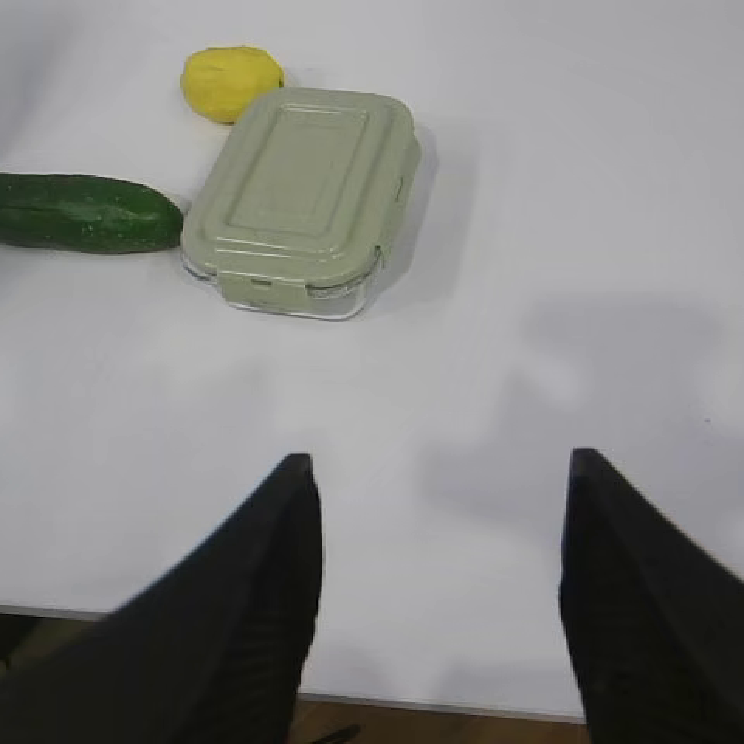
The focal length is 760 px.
If the image were flipped top-to-bottom, would the cucumber lie to the left or right of the lemon? left
Viewing the camera frame correctly, on which side of the gripper is the lemon, left or right? left
Reading the image from its top edge downward, does the cucumber come after the lemon? yes
If the camera swivels sideways, in which direction, left or right, is the cucumber lost before it is ever centred? right
